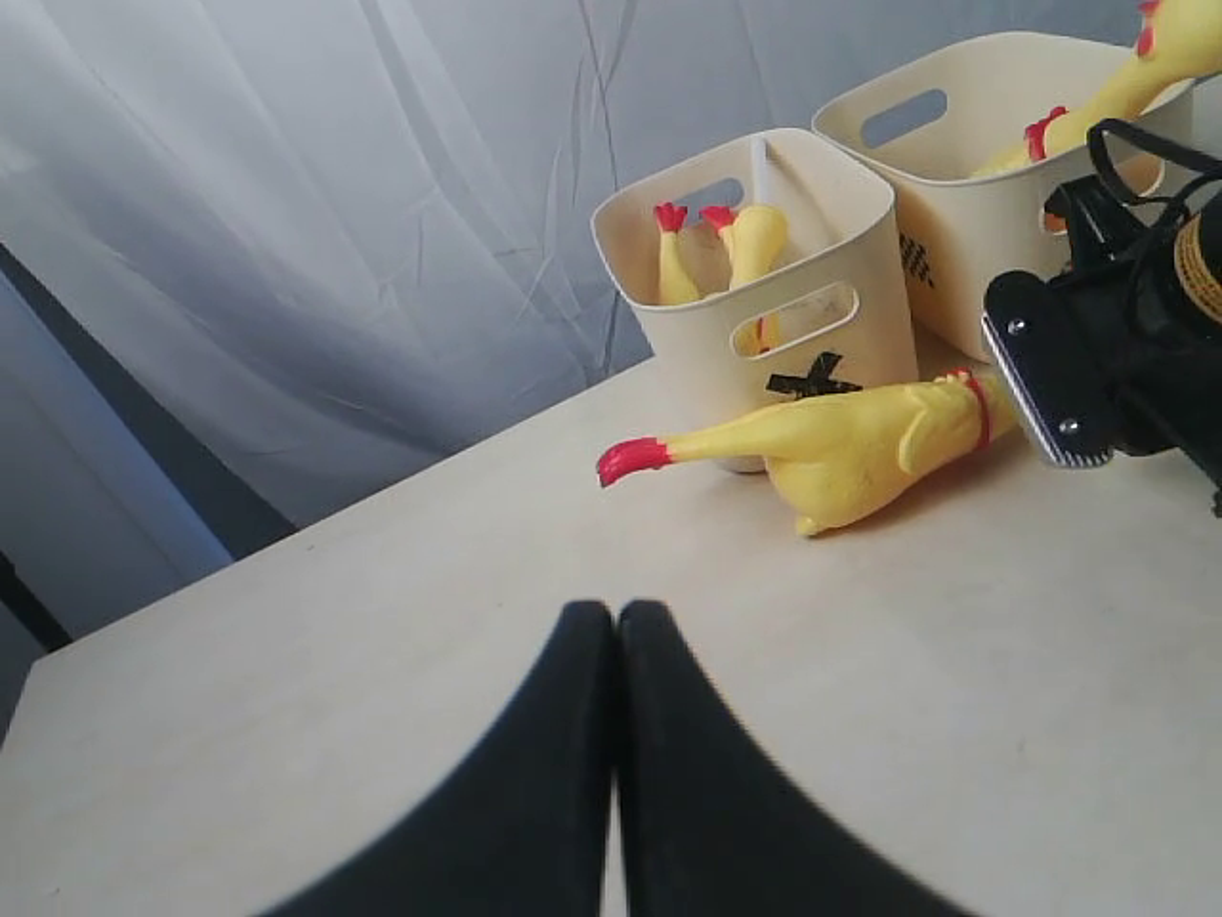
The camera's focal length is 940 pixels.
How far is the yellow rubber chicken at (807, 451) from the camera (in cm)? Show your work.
Actual span ≈ 7.7 cm
Opposite edges: (795, 401), (827, 527)
Span in the image = √((827 - 795)² + (527 - 401)²) = 130 px
Distance = focal length × actual span / span in the image = 940 × 7.7 / 130 = 55.7 cm
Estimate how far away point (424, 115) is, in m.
0.817
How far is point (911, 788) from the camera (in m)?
0.425
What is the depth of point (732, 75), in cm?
87.5
